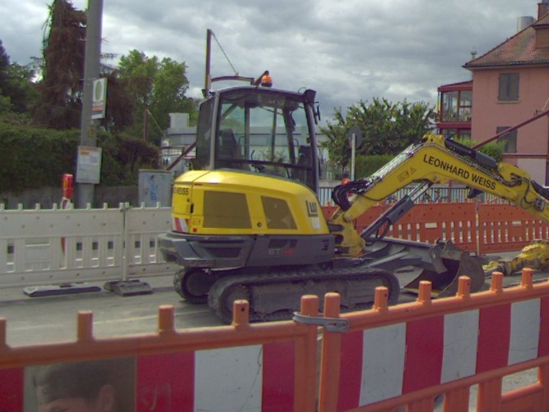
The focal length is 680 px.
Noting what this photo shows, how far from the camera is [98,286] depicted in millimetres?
9238

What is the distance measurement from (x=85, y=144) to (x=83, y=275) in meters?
8.29

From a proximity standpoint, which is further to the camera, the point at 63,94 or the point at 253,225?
the point at 63,94

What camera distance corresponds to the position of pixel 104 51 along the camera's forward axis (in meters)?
20.0

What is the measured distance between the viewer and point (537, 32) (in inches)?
1416

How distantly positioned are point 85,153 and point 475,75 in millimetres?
26699

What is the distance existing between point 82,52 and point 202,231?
36.2 feet

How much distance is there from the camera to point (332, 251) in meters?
8.16

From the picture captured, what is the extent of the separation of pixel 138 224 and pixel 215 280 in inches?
110

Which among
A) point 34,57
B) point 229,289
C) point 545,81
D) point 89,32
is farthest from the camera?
point 545,81

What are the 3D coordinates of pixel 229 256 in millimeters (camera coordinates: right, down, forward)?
(-449, 498, 7116)

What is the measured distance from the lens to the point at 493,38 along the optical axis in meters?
38.2

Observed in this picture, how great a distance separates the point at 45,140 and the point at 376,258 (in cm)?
1093

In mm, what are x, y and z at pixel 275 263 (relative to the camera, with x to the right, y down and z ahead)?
(24, 615, 7708)

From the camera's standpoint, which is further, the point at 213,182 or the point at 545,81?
the point at 545,81

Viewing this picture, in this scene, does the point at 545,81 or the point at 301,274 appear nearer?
the point at 301,274

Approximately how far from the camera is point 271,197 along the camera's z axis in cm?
722

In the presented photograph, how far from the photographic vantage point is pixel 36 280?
8849 mm

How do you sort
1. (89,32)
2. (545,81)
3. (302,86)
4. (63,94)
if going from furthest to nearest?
(545,81)
(63,94)
(89,32)
(302,86)

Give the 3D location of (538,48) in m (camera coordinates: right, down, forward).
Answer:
(14.32, -8.20, 35.24)

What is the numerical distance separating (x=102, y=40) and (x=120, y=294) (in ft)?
32.1

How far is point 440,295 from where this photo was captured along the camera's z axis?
326 inches

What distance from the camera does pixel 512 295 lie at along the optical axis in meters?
8.14
